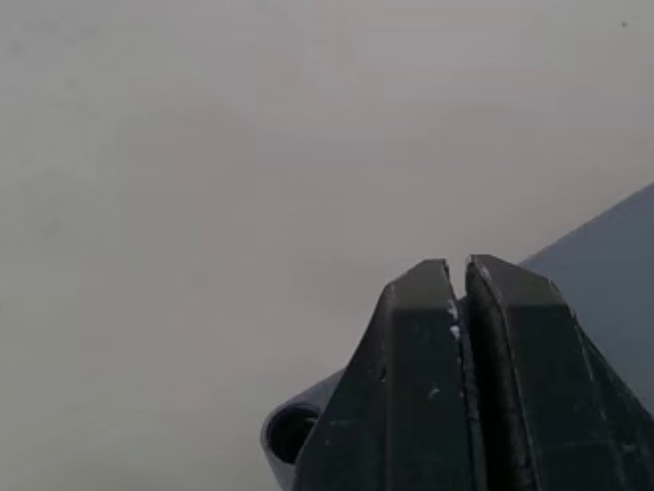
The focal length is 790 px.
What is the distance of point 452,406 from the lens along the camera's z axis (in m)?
0.07

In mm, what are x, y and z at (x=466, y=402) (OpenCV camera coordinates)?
(12, 14, 68)

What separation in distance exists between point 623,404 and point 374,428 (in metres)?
0.02

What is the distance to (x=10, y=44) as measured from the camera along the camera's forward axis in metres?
0.20

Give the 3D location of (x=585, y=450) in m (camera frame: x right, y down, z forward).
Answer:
(0.021, 0.016, 0.061)

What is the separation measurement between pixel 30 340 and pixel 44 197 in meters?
0.04

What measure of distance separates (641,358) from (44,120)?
5.88 inches

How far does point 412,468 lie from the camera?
2.43 inches

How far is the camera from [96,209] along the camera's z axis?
180mm

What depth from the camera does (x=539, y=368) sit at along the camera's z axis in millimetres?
69

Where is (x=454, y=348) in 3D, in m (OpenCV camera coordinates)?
(0.012, 0.010, 0.073)

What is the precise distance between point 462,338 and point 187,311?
0.10 metres

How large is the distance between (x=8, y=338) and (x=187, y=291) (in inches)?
1.42

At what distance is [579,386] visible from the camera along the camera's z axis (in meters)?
0.07

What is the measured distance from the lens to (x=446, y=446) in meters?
0.06

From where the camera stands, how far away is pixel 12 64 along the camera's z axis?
0.20 metres

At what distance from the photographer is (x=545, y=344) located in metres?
0.07
